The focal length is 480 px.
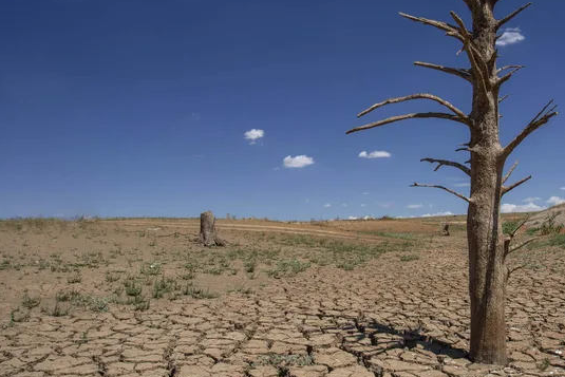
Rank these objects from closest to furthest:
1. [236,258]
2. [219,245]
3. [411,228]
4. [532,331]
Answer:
[532,331] → [236,258] → [219,245] → [411,228]

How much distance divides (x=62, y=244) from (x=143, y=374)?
31.9ft

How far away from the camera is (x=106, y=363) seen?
451cm

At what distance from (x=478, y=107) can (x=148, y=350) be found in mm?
3781

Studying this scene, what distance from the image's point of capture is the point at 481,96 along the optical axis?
3.86m

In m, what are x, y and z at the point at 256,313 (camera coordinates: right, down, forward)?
(-0.28, 1.53, 6.19)

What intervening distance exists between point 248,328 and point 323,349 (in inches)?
42.9

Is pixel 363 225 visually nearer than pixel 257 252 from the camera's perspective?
No

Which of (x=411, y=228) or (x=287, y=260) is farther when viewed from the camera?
(x=411, y=228)

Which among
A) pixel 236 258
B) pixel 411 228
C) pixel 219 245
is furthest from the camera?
pixel 411 228

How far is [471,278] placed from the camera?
4046 millimetres

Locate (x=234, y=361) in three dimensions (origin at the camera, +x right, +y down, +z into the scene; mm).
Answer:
(-380, 1501, 4432)

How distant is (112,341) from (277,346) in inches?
65.2

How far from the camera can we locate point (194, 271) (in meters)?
9.44

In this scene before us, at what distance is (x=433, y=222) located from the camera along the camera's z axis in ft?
111

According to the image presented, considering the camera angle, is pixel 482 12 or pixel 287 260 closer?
pixel 482 12

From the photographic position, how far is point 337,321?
5.69 meters

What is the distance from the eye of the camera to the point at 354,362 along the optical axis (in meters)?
4.26

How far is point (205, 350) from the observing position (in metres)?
4.76

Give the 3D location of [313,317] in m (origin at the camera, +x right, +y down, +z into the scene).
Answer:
(0.41, 1.53, 5.91)

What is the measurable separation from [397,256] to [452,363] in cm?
925

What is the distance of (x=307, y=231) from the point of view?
20408 mm

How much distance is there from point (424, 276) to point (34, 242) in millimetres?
9740
